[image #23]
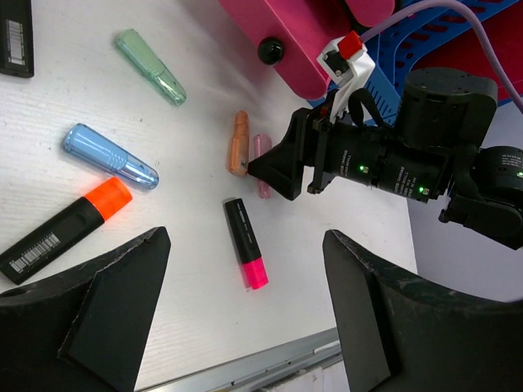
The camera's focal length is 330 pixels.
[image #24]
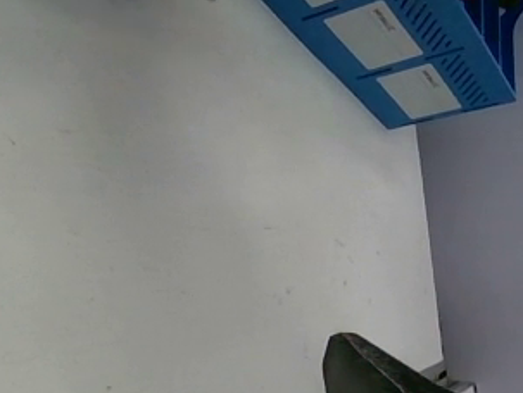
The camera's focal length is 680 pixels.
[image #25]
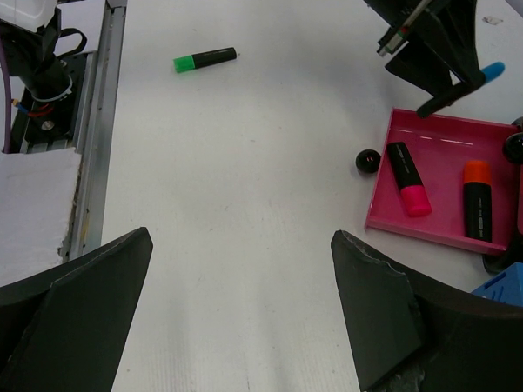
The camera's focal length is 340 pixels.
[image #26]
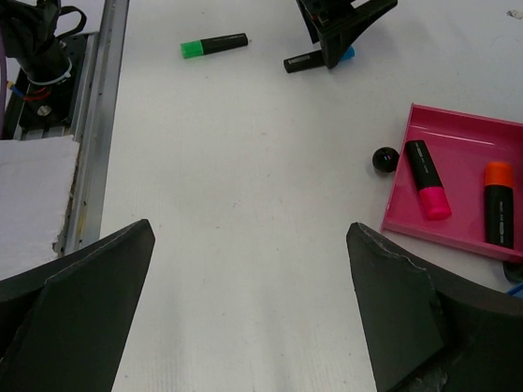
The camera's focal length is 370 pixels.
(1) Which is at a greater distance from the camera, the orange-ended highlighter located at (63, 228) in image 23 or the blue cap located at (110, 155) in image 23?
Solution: the blue cap
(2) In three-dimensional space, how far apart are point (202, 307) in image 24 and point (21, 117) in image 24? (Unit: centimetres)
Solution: approximately 17.1 cm
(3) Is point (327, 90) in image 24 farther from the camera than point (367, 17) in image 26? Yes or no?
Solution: yes
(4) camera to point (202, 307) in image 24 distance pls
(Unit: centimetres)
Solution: approximately 43.3 cm
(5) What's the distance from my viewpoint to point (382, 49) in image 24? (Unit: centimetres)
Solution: approximately 61.1 cm
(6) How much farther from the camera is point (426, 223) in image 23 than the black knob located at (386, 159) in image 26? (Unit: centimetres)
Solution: 39.2 cm
